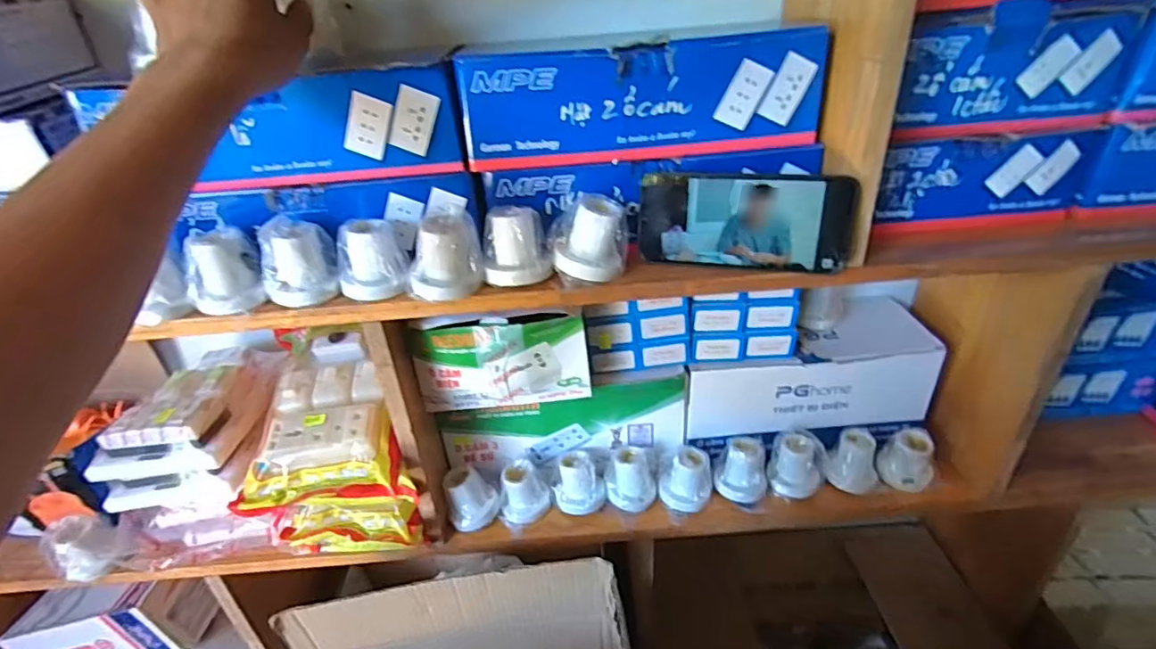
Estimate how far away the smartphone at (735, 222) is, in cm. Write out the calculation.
Opposite edges: (638, 220), (854, 225)
Real size across the view ≈ 17.6 cm
Apparent size = sqrt((854 - 638)^2 + (225 - 220)^2) = 216 px
Focal length ≈ 550 px
Distance = focal length * real size / apparent size = 550 * 17.6 / 216 = 44.8 cm
